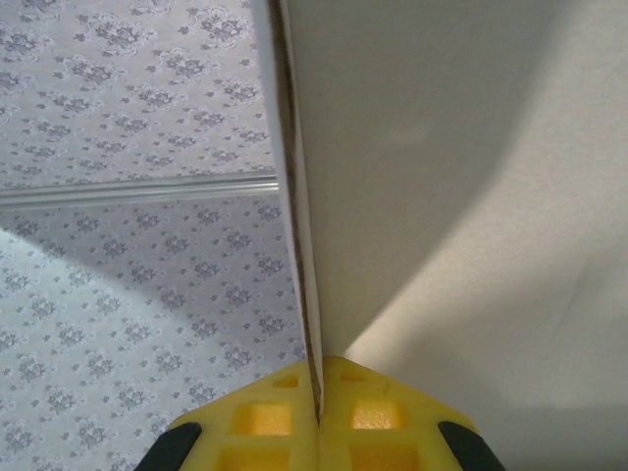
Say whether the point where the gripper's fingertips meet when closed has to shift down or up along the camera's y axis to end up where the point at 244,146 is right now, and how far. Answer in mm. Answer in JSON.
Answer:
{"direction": "up", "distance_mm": 203}

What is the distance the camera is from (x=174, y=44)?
492 mm

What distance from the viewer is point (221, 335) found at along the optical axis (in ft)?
2.384

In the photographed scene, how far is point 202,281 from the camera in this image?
30.14 inches

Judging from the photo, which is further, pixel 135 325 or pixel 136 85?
pixel 135 325

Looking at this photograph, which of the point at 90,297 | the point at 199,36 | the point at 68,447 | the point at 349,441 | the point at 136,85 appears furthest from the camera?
the point at 90,297

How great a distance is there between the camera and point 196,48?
19.66 inches

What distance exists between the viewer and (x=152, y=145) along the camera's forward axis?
0.699 meters

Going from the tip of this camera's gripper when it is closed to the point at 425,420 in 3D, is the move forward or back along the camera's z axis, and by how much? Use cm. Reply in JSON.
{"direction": "back", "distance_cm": 2.9}

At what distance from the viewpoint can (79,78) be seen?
0.534 meters

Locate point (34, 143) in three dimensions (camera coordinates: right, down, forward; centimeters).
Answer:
(-49.3, -16.2, 66.7)

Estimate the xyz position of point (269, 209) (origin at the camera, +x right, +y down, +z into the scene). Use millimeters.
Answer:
(-98, -56, 815)

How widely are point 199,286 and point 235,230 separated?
0.135 metres

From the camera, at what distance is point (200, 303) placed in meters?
0.750

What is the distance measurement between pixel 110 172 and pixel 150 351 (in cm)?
36.7

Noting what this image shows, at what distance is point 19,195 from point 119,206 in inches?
8.38

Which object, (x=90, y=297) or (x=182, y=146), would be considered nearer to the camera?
(x=182, y=146)

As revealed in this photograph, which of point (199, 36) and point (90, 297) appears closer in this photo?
point (199, 36)

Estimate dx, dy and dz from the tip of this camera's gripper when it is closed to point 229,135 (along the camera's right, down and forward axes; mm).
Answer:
(-155, -214, 591)

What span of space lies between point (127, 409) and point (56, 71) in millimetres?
564

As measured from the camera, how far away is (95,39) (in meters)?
0.477

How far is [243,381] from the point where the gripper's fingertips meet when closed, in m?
0.658

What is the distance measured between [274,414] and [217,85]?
0.574m

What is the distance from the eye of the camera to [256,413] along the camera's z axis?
0.072m

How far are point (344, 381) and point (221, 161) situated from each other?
2.405ft

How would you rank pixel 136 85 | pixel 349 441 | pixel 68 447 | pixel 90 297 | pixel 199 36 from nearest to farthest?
1. pixel 349 441
2. pixel 199 36
3. pixel 136 85
4. pixel 68 447
5. pixel 90 297

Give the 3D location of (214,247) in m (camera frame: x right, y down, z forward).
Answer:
(-0.208, 0.024, 0.789)
